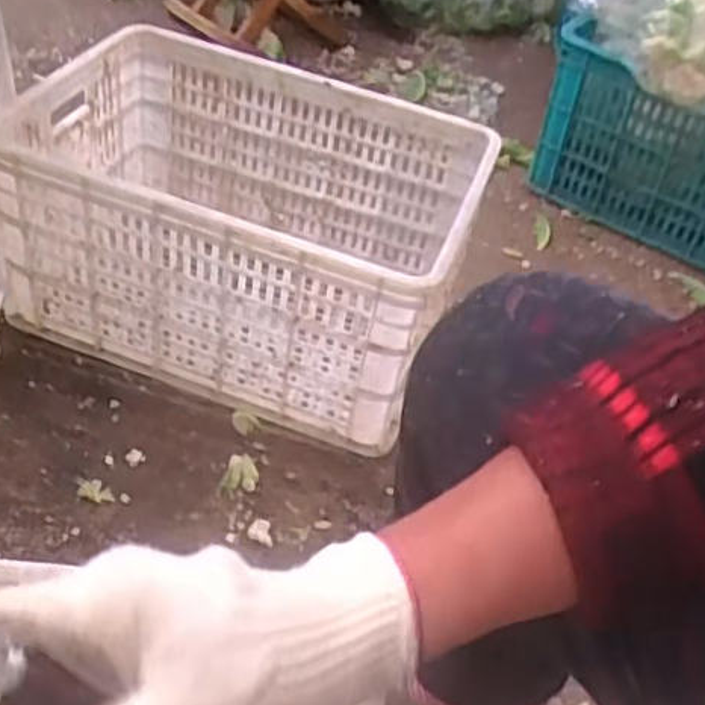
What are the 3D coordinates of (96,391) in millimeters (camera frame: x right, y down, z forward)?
(-310, 47, 1035)

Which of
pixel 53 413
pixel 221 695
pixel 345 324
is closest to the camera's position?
pixel 221 695

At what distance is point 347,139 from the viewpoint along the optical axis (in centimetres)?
112.7

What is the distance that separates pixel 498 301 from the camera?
420 mm

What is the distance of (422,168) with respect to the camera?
112.1 cm

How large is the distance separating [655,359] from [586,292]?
0.281 feet

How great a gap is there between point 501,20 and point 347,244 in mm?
1119

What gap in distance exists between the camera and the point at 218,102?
116.0cm

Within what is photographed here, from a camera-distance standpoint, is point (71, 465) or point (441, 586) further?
point (71, 465)

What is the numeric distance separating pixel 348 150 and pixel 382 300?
38.3 cm

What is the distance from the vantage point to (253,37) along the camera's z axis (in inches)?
66.10

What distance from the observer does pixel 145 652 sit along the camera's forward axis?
11.08 inches

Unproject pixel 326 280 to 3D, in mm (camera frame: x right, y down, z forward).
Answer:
(-26, -70, 838)

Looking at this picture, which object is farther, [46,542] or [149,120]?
[149,120]

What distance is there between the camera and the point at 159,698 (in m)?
0.276

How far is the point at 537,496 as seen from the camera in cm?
32.3

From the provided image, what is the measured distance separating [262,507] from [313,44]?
3.792 ft

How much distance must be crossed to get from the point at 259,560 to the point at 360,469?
148mm

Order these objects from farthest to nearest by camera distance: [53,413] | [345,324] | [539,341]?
1. [53,413]
2. [345,324]
3. [539,341]

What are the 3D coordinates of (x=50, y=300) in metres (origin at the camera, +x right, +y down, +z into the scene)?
(-0.360, -0.062, 1.018)

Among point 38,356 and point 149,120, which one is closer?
point 38,356

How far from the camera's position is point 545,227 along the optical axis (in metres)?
1.244

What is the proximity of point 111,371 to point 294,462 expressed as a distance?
0.259 m
